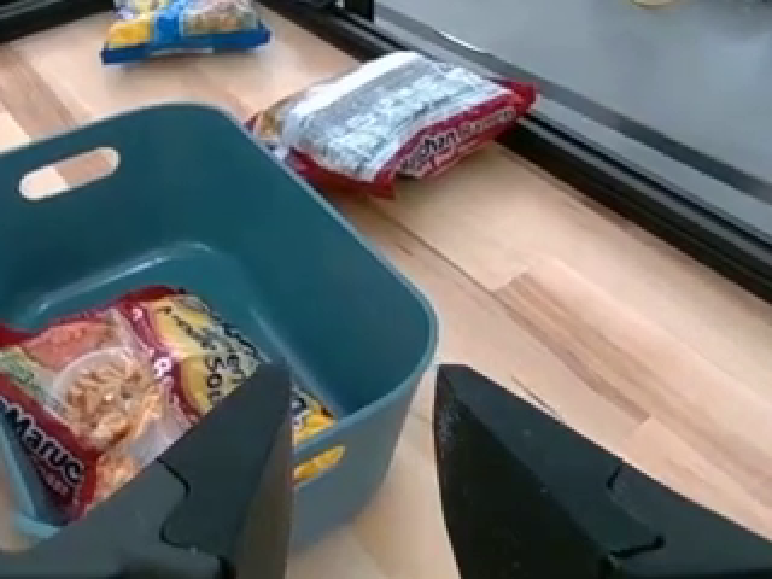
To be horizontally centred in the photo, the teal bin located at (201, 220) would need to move right.
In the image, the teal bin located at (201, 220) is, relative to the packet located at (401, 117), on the left.
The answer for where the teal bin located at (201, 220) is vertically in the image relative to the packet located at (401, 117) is down.
